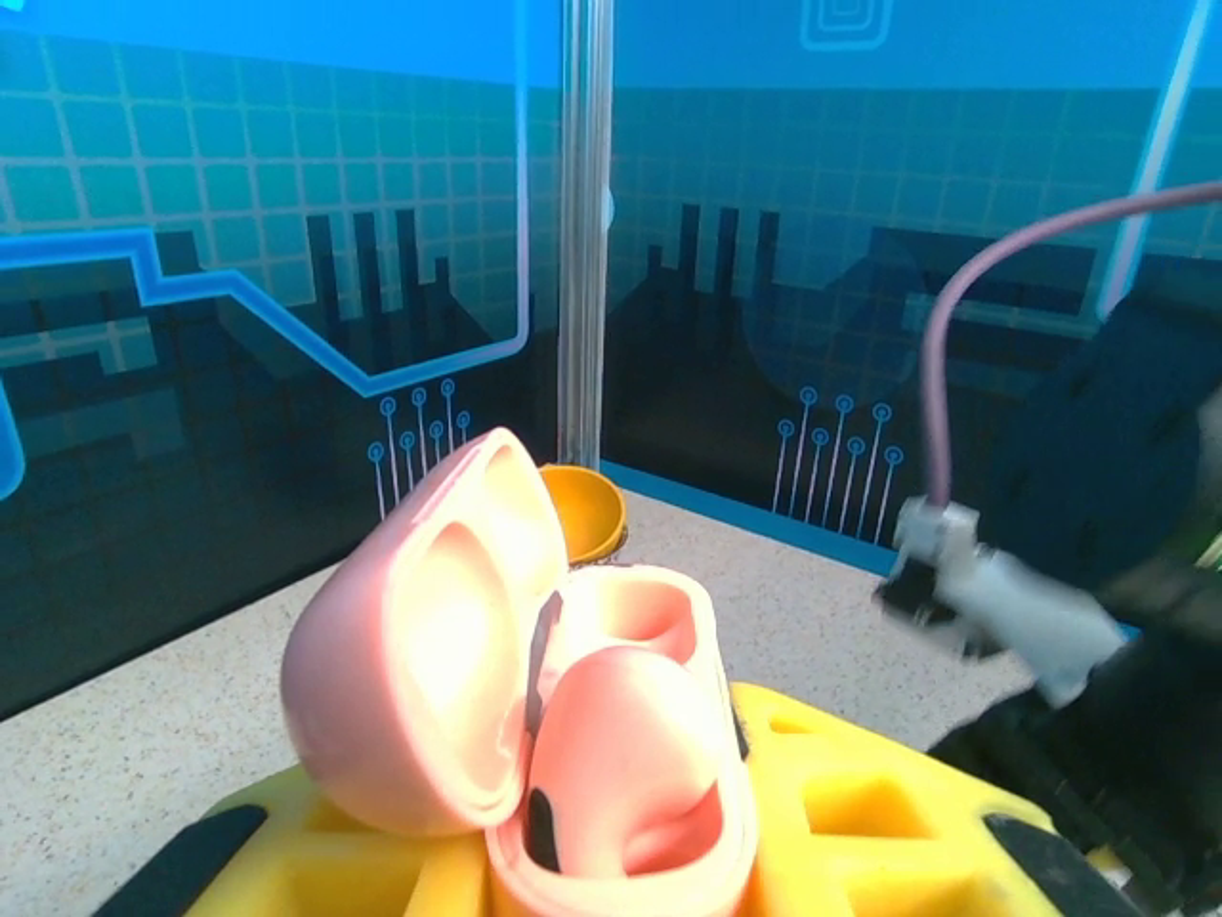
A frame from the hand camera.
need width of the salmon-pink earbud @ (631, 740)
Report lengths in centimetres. 1.5 cm
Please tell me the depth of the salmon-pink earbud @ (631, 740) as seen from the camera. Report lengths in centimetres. 5.7 cm
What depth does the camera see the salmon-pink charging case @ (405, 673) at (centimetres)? 4.7 cm
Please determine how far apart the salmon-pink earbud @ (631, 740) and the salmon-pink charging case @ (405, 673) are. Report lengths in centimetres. 2.0 cm
